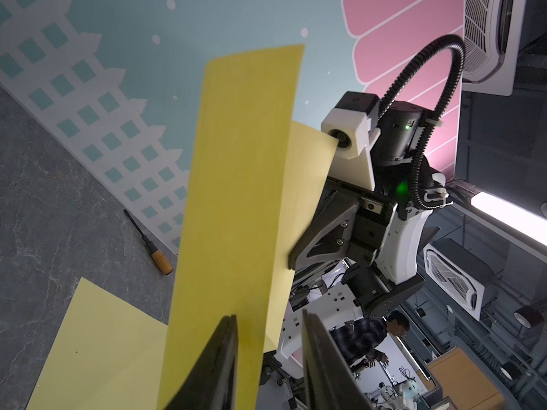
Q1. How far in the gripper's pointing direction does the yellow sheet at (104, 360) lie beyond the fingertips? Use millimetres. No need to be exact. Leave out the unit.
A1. 117

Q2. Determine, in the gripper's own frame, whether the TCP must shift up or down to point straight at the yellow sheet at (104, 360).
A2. down

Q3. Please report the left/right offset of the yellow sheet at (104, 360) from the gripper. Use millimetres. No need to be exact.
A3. 213 to the left

